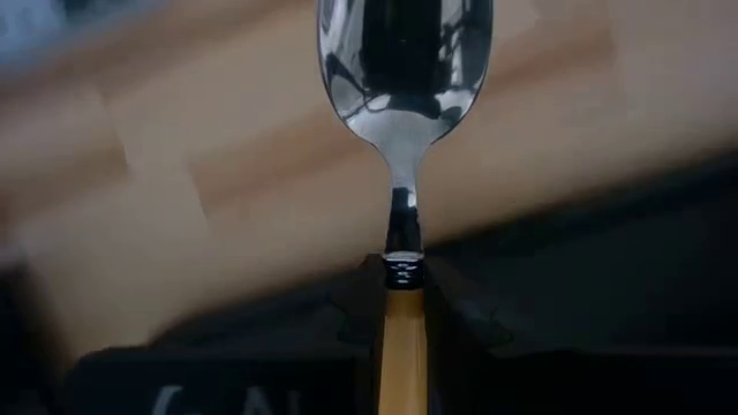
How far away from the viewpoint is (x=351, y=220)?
17.9 cm

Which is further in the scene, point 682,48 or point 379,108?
point 682,48

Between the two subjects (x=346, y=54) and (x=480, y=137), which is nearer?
(x=346, y=54)

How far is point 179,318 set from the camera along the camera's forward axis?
197mm

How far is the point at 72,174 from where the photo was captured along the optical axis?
7.37 inches

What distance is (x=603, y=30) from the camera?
0.506 ft

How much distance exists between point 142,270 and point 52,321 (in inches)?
2.61

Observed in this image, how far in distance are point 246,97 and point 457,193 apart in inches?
4.22

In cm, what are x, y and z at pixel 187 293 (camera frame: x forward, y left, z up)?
(19.3, 9.6, -4.3)

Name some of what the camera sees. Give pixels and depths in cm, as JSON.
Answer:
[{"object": "spoon", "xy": [403, 69], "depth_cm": 9.4}]

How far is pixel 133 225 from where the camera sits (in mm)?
189

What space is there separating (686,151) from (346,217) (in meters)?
0.15

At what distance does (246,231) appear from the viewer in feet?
0.61

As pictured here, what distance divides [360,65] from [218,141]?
0.357 feet

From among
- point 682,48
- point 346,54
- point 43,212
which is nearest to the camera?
point 346,54

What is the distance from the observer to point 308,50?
166 millimetres

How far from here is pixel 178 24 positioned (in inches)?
6.66

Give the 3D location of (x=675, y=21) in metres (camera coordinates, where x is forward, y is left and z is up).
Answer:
(0.151, -0.124, 0.078)
